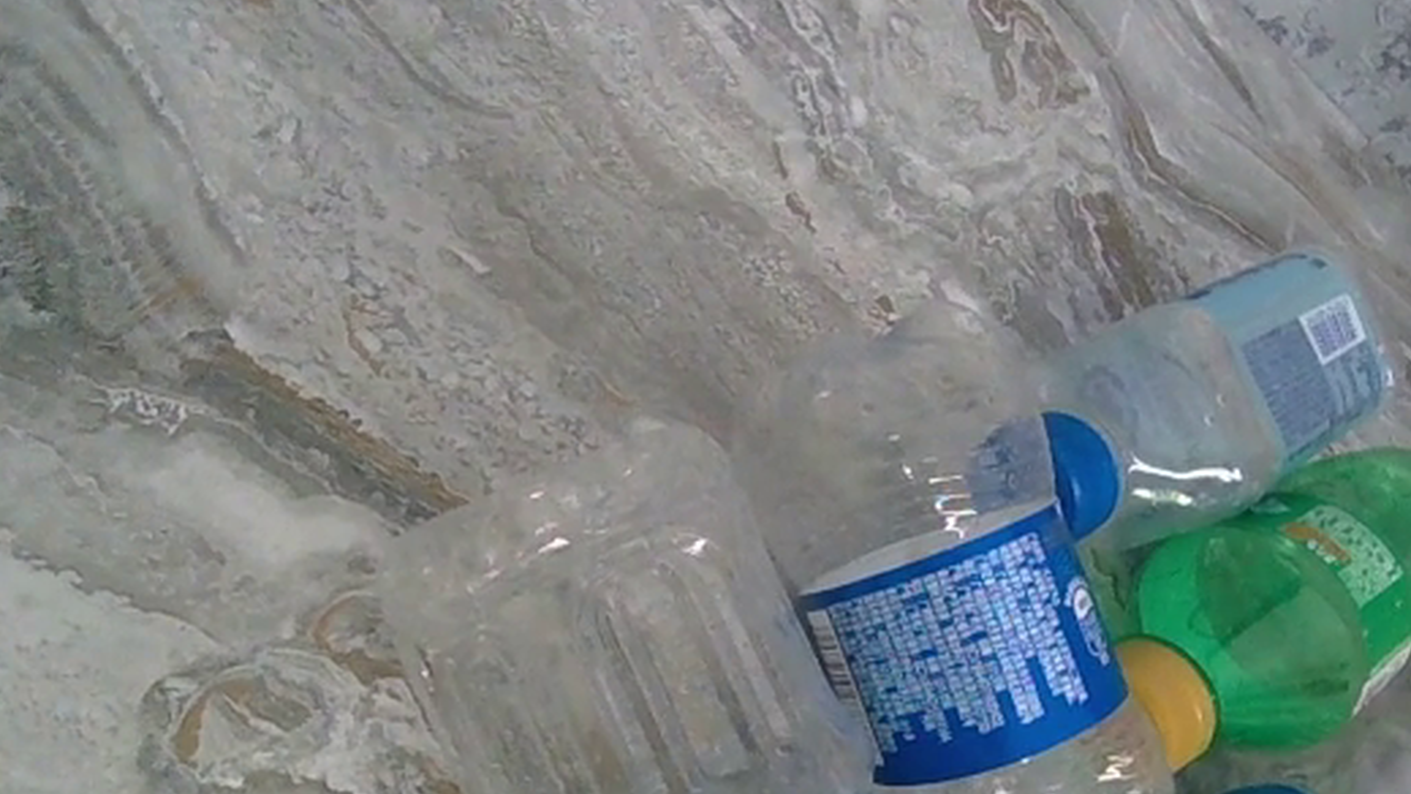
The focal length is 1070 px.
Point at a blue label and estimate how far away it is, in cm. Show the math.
Pixel: (974, 653)
Edge pixels: (928, 556), (1011, 763)
Span in the image = √((1011 − 928)² + (763 − 556)²) = 223 px
True span ≈ 4.1 cm
Distance = focal length × true span / span in the image = 1070 × 4.1 / 223 = 19.7 cm
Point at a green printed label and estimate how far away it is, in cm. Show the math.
Pixel: (1325, 526)
Edge pixels: (1293, 495), (1399, 669)
Span in the image = √((1399 − 1293)² + (669 − 495)²) = 204 px
True span ≈ 5.0 cm
Distance = focal length × true span / span in the image = 1070 × 5.0 / 204 = 26.2 cm
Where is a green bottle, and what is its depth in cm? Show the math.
Pixel: (1281, 613)
Edge pixels: (1254, 509), (1361, 708)
Span in the image = √((1361 − 1254)² + (708 − 509)²) = 226 px
True span ≈ 5.4 cm
Distance = focal length × true span / span in the image = 1070 × 5.4 / 226 = 25.6 cm
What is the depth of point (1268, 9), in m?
0.497
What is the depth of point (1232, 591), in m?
0.257
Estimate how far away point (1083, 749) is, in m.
0.199
